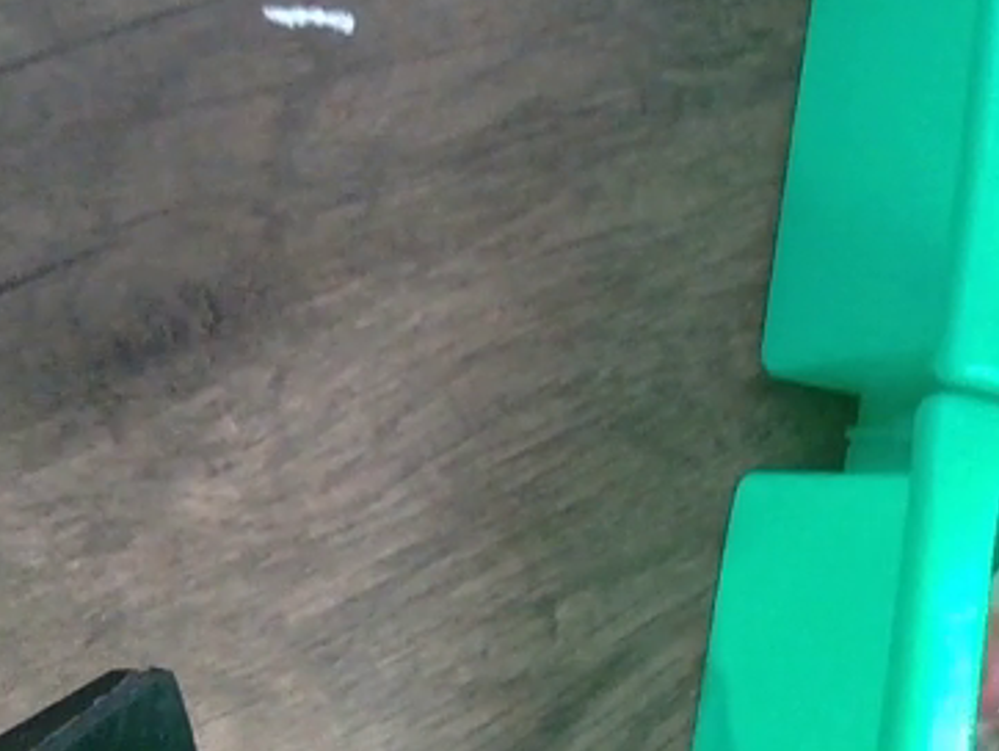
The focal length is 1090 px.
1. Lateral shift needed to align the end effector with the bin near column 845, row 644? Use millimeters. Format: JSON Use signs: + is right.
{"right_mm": 27}
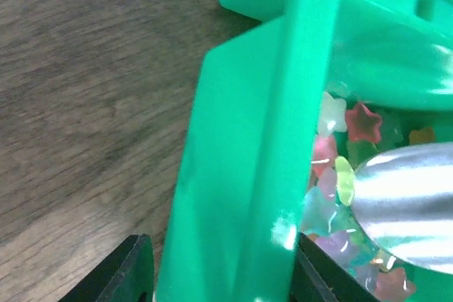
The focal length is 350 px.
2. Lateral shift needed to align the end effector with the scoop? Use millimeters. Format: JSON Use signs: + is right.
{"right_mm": 88}
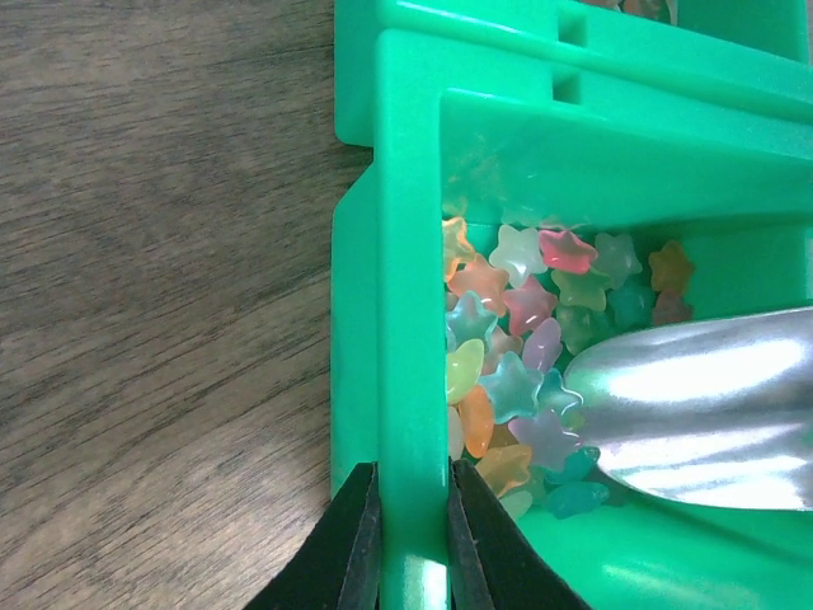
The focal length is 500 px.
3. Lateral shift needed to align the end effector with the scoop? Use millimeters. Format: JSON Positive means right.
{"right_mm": 85}
